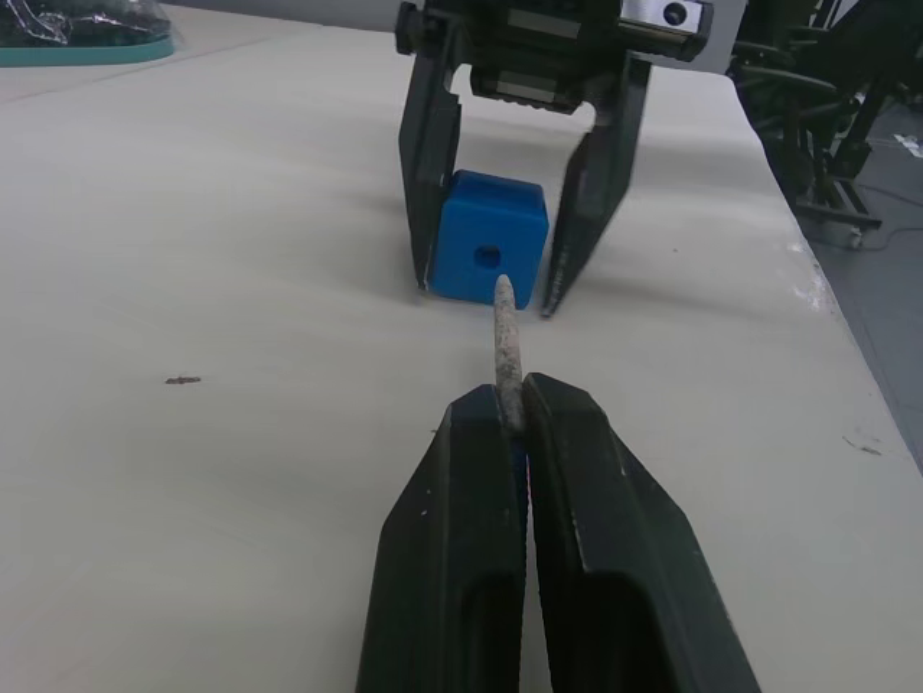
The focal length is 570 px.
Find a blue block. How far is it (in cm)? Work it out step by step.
Location: (495, 217)
Endpoints: (438, 230), (543, 250)
Apparent size = √((543 - 438)² + (250 - 230)²) = 107 px
Actual size ≈ 2.9 cm
Depth = focal length × actual size / apparent size = 570 × 2.9 / 107 = 15.4 cm
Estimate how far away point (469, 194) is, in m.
0.156
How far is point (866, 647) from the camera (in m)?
0.092
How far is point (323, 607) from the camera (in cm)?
9.1
